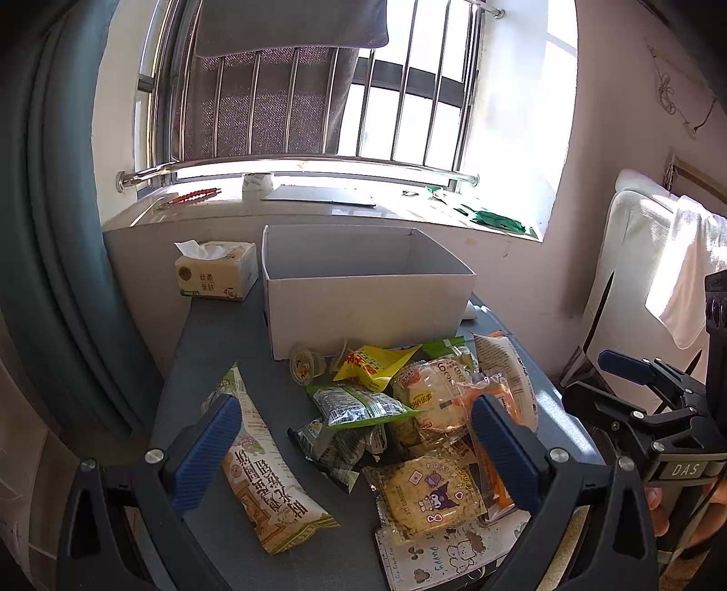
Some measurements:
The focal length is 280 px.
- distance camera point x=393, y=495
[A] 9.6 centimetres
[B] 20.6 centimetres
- B
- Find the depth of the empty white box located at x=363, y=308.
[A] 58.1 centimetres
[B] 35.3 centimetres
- B
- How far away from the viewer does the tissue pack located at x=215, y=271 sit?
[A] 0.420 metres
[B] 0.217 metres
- A
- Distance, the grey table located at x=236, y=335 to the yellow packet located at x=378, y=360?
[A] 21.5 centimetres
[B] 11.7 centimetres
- A
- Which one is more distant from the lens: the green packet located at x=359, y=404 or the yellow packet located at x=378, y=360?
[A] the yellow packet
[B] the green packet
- A
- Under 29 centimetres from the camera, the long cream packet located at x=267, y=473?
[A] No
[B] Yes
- B
